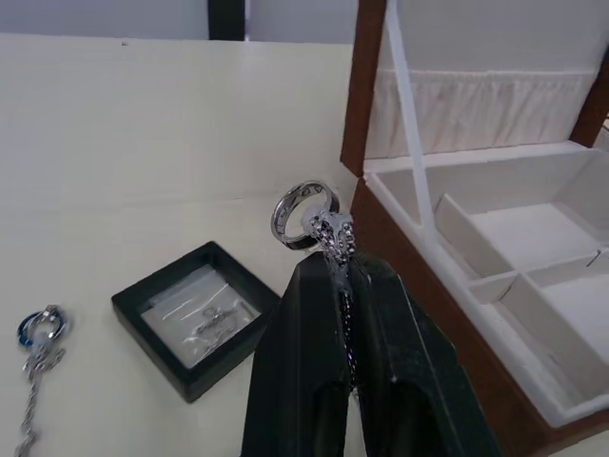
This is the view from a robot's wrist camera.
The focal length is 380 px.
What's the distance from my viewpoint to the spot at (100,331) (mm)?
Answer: 196 mm.
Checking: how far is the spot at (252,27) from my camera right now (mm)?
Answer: 743 mm.
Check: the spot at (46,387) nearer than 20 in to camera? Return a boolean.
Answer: True
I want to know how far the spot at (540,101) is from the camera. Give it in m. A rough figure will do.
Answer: 0.29 m.
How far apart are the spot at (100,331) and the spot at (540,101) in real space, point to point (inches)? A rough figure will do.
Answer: 14 in.
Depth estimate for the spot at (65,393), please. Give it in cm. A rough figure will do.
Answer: 17 cm.
